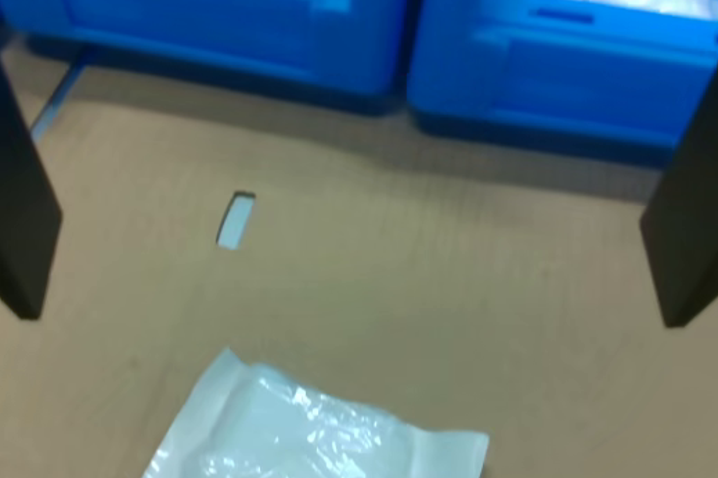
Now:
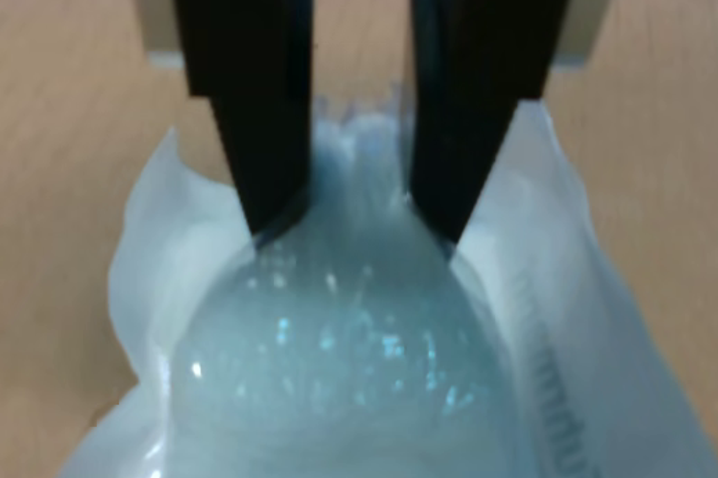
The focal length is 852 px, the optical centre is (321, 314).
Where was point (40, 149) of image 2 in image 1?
[68, 306]
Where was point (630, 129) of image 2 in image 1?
[423, 334]
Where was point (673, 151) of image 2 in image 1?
[444, 352]
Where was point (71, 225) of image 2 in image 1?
[87, 364]
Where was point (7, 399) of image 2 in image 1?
[50, 475]
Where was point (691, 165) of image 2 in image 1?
[451, 363]
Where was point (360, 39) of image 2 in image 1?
[275, 245]
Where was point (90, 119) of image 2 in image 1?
[100, 286]
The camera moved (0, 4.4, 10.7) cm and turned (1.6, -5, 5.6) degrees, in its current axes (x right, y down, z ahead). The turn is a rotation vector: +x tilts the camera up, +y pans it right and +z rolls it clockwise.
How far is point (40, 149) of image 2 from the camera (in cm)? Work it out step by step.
In image 1: (68, 306)
Lens distortion: small
Without the rotation = (68, 306) rotated by (-1.6, 5, -5.6) degrees = (148, 350)
Shift in y = 350 - 149 = 201 px
Pixels from centre = 350 - 314 = 36 px
Depth = (focal length * move down - pixels from centre * move ahead) / shift = (852 * 4.4 - 36 * 10.7) / 201 = (3748.8 - 385.2) / 201 = 3363.6 / 201 = 16.7 cm
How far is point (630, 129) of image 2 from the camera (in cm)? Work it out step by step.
In image 1: (423, 334)
Lens distortion: small
Without the rotation = (423, 334) rotated by (-1.6, 5, -5.6) degrees = (502, 344)
Shift in y = 344 - 129 = 215 px
Pixels from centre = 344 - 314 = 30 px
Depth = (focal length * move down - pixels from centre * move ahead) / shift = (852 * 4.4 - 30 * 10.7) / 215 = (3748.8 - 321) / 215 = 3427.8 / 215 = 15.9 cm
